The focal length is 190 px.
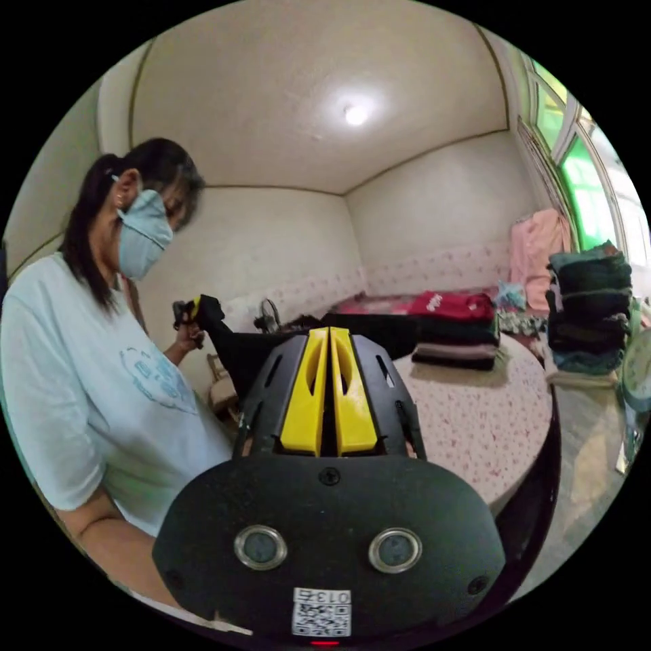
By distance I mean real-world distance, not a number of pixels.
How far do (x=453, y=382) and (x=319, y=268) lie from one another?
2.606 meters

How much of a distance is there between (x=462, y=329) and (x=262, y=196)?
290.0cm

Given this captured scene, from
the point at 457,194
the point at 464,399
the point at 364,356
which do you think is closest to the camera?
the point at 364,356

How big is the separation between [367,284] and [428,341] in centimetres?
290.0

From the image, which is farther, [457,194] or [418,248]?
[418,248]

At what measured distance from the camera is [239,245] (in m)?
2.156

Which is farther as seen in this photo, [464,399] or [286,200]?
[286,200]

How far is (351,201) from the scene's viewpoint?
2.981 meters

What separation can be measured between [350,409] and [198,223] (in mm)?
2715

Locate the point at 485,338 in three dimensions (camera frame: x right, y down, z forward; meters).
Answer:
(0.551, 0.025, 0.515)

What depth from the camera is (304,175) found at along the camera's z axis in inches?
86.36

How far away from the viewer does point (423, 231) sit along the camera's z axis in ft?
7.703

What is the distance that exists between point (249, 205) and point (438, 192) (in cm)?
261.1

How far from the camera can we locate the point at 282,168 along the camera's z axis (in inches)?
74.91

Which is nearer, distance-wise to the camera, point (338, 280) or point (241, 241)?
point (241, 241)

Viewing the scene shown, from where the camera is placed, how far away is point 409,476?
1.66 inches

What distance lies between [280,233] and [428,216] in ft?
7.035

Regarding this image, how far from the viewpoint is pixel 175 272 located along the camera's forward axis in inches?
68.39

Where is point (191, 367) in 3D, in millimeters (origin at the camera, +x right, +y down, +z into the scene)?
(-1525, 419, 1858)

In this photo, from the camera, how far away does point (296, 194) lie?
8.331 ft

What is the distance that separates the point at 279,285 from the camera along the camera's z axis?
2501 mm

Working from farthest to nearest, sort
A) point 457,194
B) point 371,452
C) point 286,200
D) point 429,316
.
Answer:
1. point 286,200
2. point 457,194
3. point 429,316
4. point 371,452

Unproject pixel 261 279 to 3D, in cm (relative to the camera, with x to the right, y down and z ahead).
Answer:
(-81.7, -66.2, 234.9)
